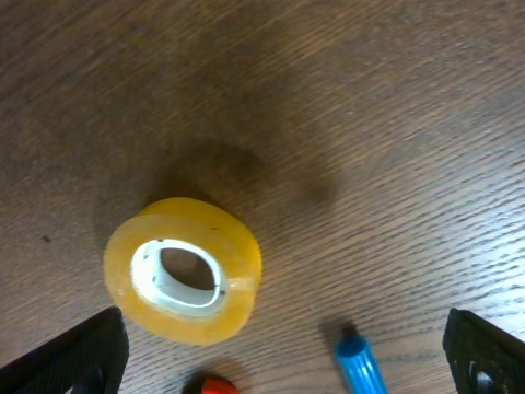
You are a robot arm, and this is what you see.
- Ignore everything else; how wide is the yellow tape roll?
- 56 mm.
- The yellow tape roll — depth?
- 135 mm.
